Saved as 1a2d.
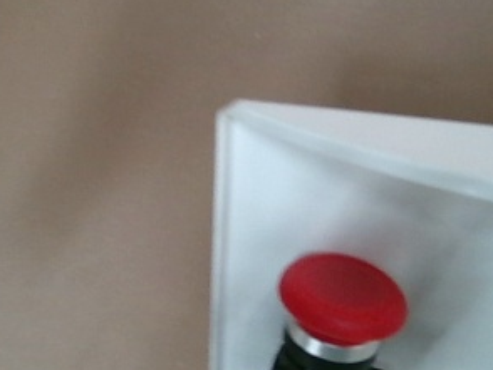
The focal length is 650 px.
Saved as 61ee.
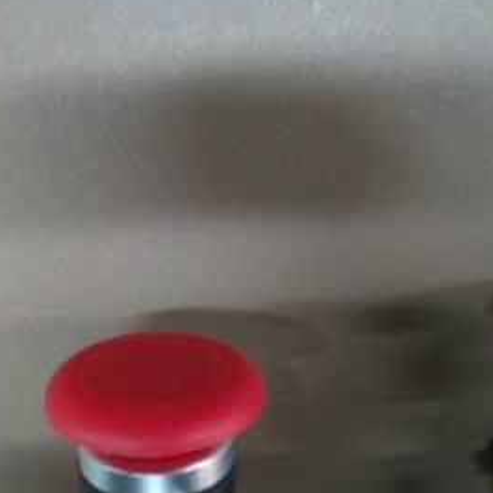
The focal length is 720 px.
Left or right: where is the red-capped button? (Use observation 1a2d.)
right
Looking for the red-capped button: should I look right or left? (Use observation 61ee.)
left
